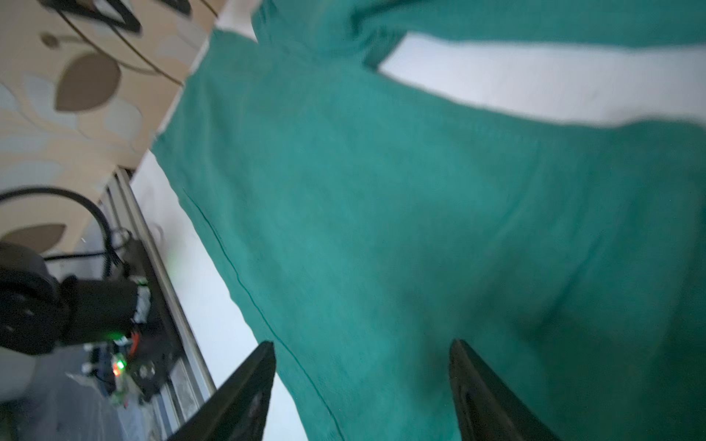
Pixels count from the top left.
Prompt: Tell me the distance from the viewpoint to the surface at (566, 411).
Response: 10.8 cm

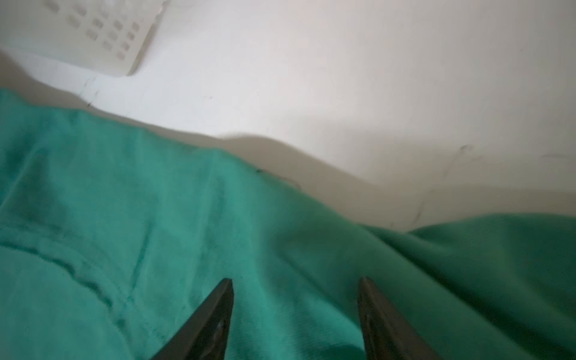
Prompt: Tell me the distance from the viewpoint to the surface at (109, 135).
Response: 20.5 cm

